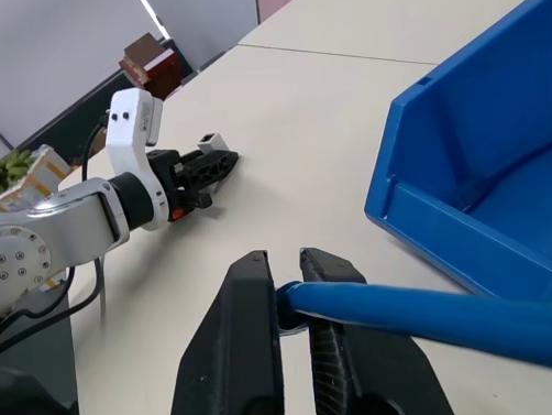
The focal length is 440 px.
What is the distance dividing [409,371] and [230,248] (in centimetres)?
28.7

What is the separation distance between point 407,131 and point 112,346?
10.10 inches

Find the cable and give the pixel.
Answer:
[444,315]

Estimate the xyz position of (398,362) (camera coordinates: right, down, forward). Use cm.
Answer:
(1.8, 2.3, 6.4)

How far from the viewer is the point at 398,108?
0.215 m

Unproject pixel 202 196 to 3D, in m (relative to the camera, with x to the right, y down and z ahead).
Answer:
(-0.065, -0.009, 0.383)

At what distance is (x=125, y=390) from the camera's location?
28.1 cm

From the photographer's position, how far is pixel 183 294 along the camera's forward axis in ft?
1.081

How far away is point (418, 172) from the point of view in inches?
9.04

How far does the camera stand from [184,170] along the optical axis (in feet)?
1.239

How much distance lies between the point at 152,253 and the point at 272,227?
12.3 cm

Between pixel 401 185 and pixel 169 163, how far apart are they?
218 mm

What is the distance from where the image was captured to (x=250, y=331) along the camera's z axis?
2.60 inches

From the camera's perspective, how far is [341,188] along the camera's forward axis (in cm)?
32.9

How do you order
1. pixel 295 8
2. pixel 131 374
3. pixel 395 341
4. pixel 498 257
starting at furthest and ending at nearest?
1. pixel 295 8
2. pixel 131 374
3. pixel 498 257
4. pixel 395 341

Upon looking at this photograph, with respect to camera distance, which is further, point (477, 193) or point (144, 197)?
point (144, 197)

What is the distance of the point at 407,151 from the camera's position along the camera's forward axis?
22.2 centimetres
